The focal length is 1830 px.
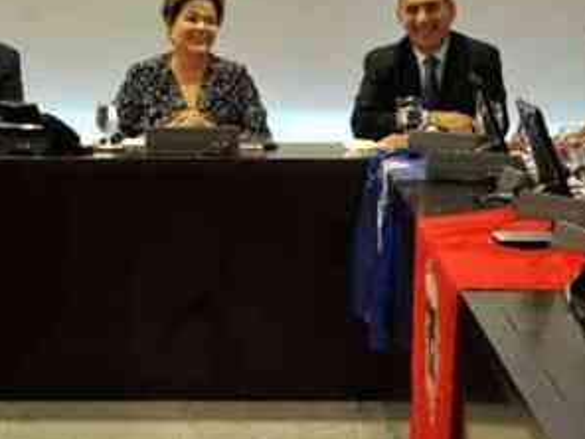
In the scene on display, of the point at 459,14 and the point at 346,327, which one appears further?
the point at 459,14

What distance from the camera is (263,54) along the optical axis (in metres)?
8.42

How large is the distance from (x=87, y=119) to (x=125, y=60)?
12.7 inches

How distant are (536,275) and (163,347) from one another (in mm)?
2464

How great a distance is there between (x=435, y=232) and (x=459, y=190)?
91 centimetres

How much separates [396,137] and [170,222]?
31.4 inches

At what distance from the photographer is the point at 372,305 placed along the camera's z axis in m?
5.09

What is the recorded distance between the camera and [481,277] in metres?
3.36

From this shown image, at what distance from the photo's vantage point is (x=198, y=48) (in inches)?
246

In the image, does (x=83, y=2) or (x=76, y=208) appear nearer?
(x=76, y=208)

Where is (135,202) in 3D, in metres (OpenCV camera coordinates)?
(-0.49, -0.05, 5.65)

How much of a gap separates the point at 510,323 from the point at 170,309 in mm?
2844

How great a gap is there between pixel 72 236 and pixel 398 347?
1130 mm

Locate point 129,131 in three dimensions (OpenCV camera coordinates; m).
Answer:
(-0.57, -0.31, 6.41)

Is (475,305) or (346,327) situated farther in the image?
(346,327)

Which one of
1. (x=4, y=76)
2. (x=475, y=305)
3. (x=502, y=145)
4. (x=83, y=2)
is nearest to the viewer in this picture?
(x=475, y=305)

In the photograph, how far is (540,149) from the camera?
412 cm

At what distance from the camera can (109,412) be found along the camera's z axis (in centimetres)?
557

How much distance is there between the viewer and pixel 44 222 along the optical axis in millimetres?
5630

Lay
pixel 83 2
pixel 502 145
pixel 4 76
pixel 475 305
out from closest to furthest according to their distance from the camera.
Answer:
pixel 475 305
pixel 502 145
pixel 4 76
pixel 83 2

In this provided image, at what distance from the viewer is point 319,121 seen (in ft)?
27.9

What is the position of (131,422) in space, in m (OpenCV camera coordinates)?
(-0.48, 0.60, 5.45)

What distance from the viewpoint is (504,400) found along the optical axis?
266 cm
